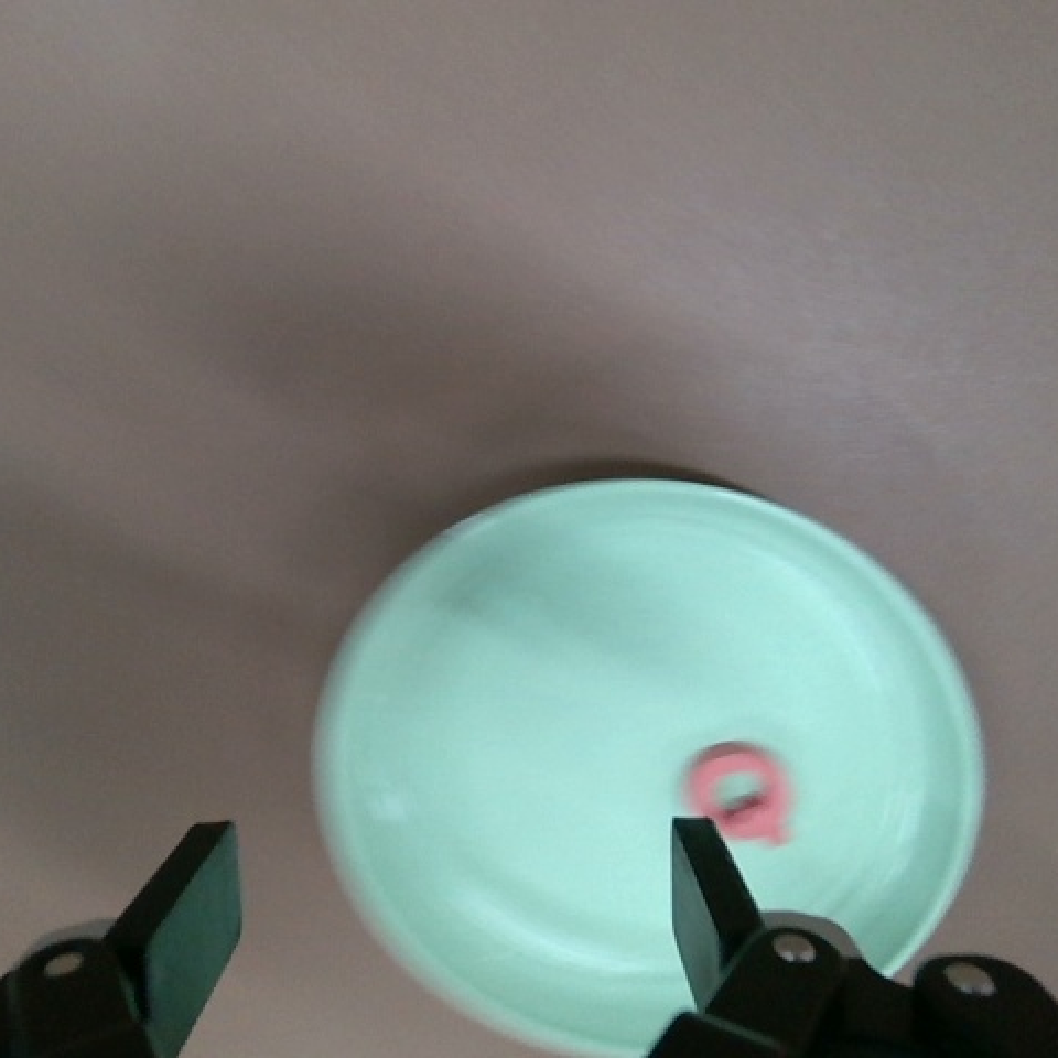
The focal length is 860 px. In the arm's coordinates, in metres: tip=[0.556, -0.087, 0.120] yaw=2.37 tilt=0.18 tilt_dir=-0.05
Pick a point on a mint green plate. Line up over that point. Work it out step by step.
Mint green plate: at (527, 695)
Spot straight below the gripper: (519, 637)
Gap right in the image ≈ 0.003 m
Gap up in the image ≈ -0.020 m
Image right, in the arm's axes = (cos(yaw), sin(yaw)) = (cos(2.37), sin(2.37)) = (-0.717, 0.697)
Image up, in the arm's axes = (-sin(yaw), cos(yaw)) = (-0.697, -0.717)
Move = gap right · image right + gap up · image up = 0.003 · (-0.717, 0.697) + (-0.020) · (-0.697, -0.717) = (0.012, 0.016) m
Target = tip + move = (0.556, -0.087) + (0.012, 0.016) = (0.568, -0.071) m
Length of the move = √(0.012² + 0.016²) = 0.02000 m
Lined up before moving (within 0.02 m)? 0.02000 ≥ 0.02, so no
